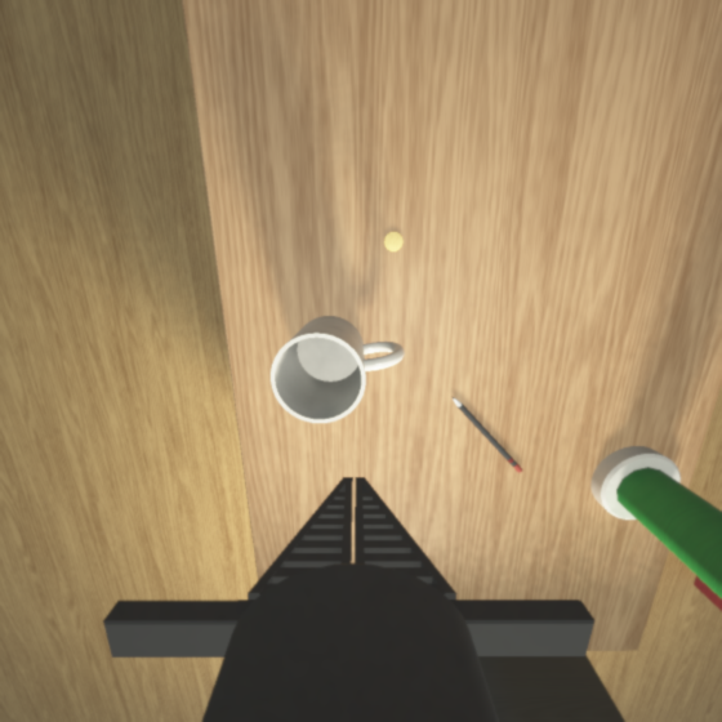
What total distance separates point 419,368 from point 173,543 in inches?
58.20

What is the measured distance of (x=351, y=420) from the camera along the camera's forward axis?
367 millimetres

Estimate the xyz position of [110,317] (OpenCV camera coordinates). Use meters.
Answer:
(-0.832, -0.143, 1.060)

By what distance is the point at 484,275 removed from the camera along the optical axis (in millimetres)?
323

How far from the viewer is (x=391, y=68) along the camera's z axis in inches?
10.85

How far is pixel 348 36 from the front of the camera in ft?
0.884

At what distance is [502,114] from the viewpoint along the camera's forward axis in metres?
0.285

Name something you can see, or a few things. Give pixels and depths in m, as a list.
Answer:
- mug (326, 369): 0.346 m
- pen (487, 435): 0.364 m
- coin (393, 241): 0.312 m

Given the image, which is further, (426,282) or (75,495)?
(75,495)

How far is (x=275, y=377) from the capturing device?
0.827 feet

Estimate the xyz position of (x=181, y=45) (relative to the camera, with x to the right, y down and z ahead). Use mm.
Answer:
(-484, -848, 859)

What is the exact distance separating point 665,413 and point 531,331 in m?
0.191

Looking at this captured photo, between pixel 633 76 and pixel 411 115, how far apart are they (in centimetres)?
19.3

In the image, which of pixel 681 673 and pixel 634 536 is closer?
pixel 634 536

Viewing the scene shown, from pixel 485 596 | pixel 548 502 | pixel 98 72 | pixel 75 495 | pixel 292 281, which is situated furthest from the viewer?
pixel 75 495

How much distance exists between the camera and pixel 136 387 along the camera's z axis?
1128 mm

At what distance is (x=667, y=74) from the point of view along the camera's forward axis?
0.277 meters

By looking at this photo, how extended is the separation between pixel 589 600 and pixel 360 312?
0.507m
